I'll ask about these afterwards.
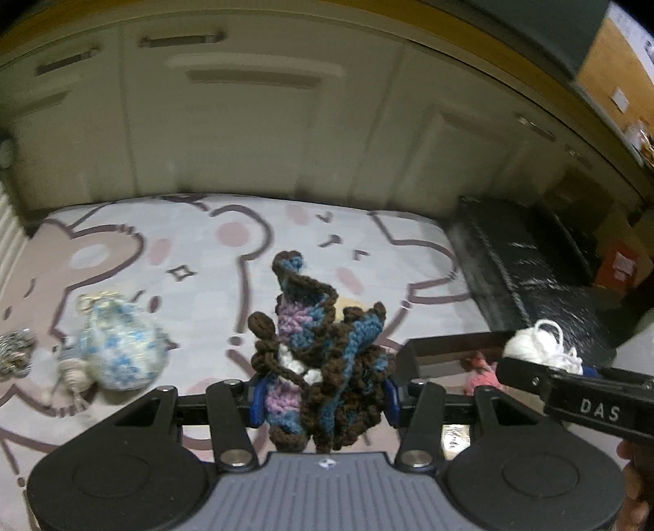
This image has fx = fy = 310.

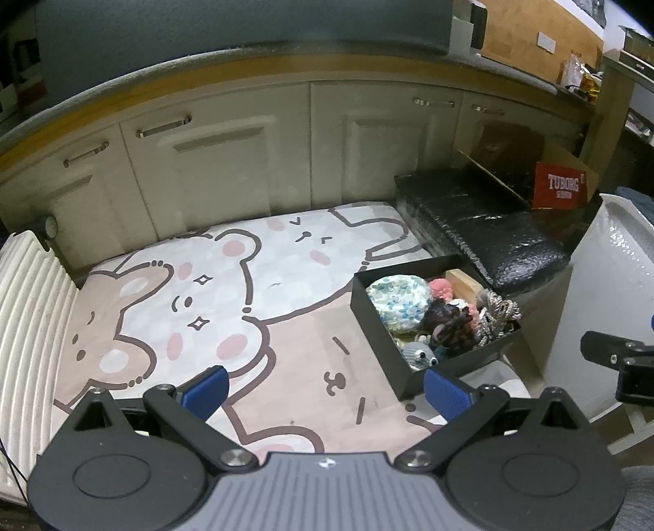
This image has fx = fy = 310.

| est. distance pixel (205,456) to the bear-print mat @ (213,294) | 46 cm |
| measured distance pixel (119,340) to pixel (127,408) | 45 cm |
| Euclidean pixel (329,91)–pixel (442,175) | 32 cm |
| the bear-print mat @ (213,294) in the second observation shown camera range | 49 cm |
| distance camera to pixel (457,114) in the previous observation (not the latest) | 36 cm |
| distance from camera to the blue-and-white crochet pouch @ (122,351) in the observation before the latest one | 24 cm |
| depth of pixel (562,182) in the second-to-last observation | 48 cm |
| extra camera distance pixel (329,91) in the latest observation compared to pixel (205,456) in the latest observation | 40 cm |
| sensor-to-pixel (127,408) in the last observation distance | 8 cm |
